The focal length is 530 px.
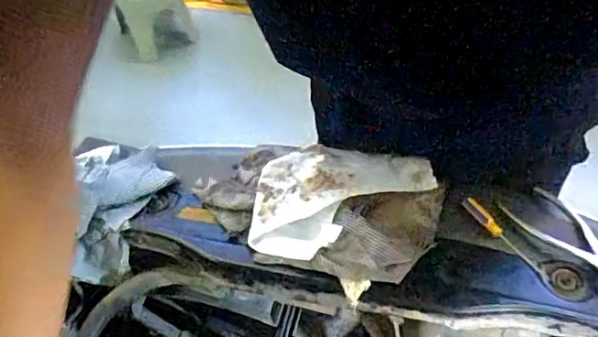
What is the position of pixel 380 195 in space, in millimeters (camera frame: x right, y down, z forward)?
(95, 31, 621)

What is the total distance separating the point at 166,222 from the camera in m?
0.646

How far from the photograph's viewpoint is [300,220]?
61.0cm

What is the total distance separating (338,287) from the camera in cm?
57.7

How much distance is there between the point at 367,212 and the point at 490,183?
185 mm

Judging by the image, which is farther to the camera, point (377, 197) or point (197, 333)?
point (197, 333)

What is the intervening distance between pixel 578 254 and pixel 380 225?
22.9cm

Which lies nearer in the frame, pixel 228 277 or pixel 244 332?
pixel 228 277

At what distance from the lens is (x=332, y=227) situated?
0.598 m

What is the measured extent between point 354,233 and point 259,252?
0.107 metres

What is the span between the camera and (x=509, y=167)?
66.2cm

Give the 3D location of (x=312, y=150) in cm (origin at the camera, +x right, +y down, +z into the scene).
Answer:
(1.7, -2.3, 68.4)

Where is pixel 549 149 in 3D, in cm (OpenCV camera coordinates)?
(29.9, -2.2, 63.9)

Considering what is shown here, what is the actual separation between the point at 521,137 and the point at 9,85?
56.2 cm

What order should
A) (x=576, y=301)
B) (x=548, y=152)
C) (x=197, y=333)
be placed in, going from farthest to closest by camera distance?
(x=197, y=333), (x=548, y=152), (x=576, y=301)

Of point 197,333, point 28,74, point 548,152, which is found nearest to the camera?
point 28,74

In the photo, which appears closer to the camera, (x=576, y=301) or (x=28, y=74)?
(x=28, y=74)

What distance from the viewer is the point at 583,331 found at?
1.798 ft

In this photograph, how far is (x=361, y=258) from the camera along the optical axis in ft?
1.890

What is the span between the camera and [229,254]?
59.6 centimetres

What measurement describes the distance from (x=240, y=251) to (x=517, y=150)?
14.06 inches

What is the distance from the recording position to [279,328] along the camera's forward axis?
2.174ft

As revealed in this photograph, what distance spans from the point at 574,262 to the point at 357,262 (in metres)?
0.253
